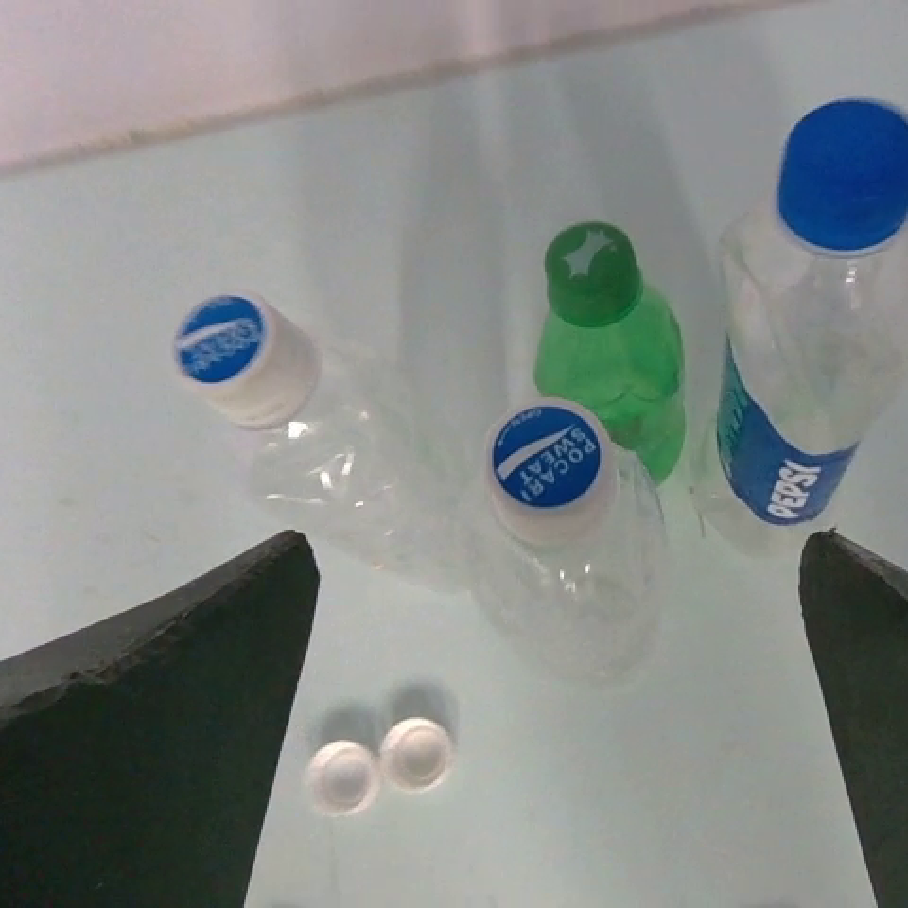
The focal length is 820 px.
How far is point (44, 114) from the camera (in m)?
0.528
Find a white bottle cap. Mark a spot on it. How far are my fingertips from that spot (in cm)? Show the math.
Where the fingertips would meet: at (555, 553), depth ≈ 14.9 cm
White bottle cap: at (549, 458), depth ≈ 19.5 cm
Forward = object depth − fingertip depth = 19.5 − 14.9 = 4.6 cm
Right of the fingertips ≈ -0.2 cm
Down from the fingertips ≈ -1.7 cm
Total distance = √(forward² + right² + down²) = √(4.6² + (-0.2)² + (-1.7)²) = 4.9 cm
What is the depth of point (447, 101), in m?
0.521
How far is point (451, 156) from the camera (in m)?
0.502
